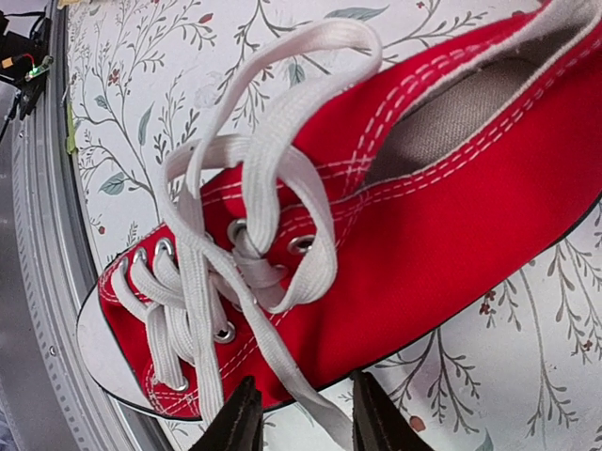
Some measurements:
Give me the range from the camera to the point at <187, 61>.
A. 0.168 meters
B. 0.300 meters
A.
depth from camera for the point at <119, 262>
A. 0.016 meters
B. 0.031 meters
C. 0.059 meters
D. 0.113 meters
D.
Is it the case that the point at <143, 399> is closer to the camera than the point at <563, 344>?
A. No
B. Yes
A.
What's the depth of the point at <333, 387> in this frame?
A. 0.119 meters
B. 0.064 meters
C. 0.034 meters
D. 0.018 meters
A.
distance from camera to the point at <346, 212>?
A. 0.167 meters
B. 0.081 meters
B.
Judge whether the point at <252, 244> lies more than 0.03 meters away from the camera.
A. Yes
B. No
A.
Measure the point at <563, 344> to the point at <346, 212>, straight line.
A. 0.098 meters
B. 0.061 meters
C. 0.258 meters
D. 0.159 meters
A.
